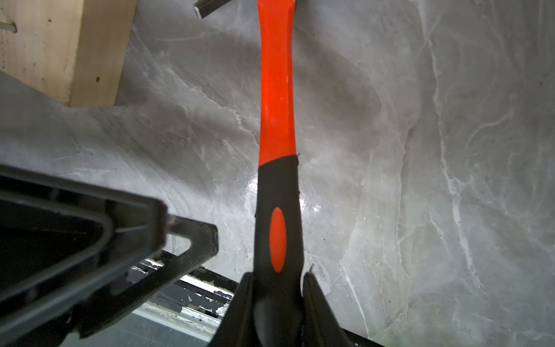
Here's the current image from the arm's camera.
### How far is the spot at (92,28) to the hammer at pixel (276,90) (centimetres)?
13.6 cm

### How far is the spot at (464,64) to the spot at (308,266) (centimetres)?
21.8 cm

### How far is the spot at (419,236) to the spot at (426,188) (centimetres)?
5.0 cm

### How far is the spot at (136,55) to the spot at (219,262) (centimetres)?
20.5 cm

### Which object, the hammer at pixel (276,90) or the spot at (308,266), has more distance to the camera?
the spot at (308,266)

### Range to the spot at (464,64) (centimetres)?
15.0 cm

